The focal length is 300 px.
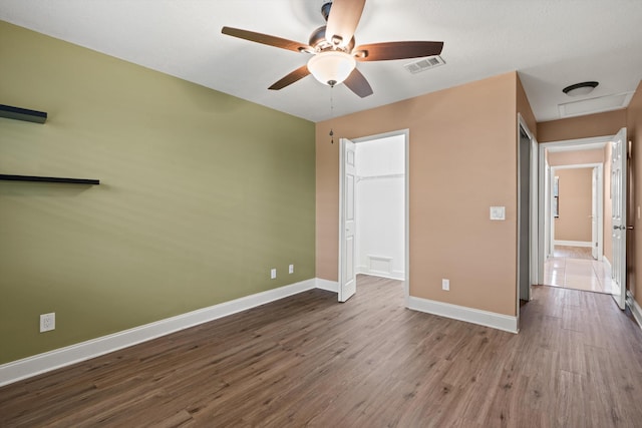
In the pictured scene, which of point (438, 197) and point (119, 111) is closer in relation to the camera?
point (119, 111)

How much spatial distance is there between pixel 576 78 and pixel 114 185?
15.2ft

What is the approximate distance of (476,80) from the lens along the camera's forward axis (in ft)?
10.4

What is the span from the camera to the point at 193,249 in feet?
10.5

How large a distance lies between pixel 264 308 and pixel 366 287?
173 cm

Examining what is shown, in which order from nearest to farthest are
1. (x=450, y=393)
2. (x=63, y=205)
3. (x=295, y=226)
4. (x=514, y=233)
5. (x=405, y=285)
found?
(x=450, y=393), (x=63, y=205), (x=514, y=233), (x=405, y=285), (x=295, y=226)

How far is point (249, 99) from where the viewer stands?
3697mm

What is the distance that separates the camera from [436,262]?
3461 mm

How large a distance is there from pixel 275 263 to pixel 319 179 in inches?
57.3

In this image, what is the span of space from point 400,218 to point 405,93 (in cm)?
236

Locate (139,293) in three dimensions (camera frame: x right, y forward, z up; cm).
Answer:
(-169, 281, -74)

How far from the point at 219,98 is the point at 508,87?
3.05m

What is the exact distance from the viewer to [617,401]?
1.93 meters

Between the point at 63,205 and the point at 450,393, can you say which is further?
the point at 63,205

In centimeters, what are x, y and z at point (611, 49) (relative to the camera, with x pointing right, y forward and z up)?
(245, 253, 139)

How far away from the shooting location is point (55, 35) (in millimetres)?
2336

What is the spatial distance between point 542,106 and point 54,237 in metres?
5.49

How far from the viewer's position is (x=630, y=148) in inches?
150

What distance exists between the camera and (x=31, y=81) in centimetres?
226

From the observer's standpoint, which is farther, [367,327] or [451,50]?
[367,327]

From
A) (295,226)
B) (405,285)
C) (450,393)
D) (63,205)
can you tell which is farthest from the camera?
(295,226)

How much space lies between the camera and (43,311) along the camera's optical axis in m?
2.30

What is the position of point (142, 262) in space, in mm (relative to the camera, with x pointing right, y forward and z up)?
(-1675, 2828, -453)
